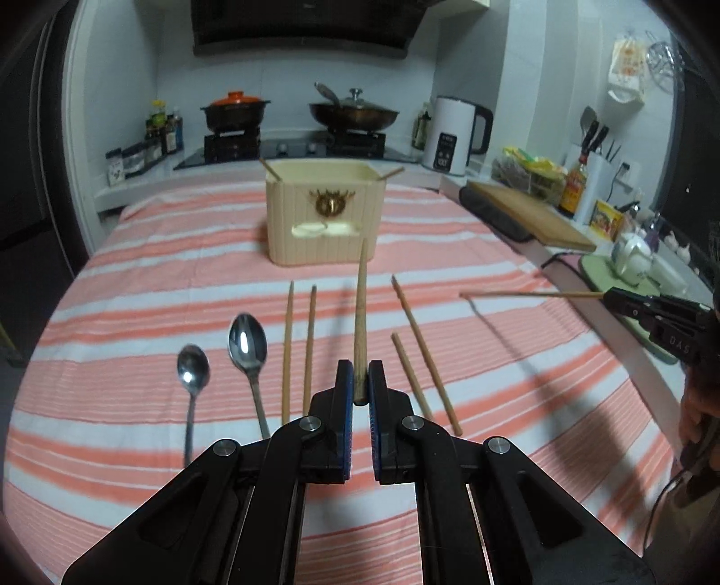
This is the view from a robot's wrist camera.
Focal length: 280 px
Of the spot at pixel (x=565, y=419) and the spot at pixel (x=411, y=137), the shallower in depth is the spot at pixel (x=565, y=419).
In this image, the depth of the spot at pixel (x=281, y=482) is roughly 5.9 centimetres.
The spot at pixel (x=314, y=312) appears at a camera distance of 31.4 centimetres.
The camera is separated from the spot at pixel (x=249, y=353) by 24.4 centimetres.
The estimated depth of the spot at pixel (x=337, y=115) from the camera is 73.1 centimetres.
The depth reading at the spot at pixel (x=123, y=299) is 28.2 centimetres.
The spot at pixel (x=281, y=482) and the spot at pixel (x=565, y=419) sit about 31.0 centimetres from each other.
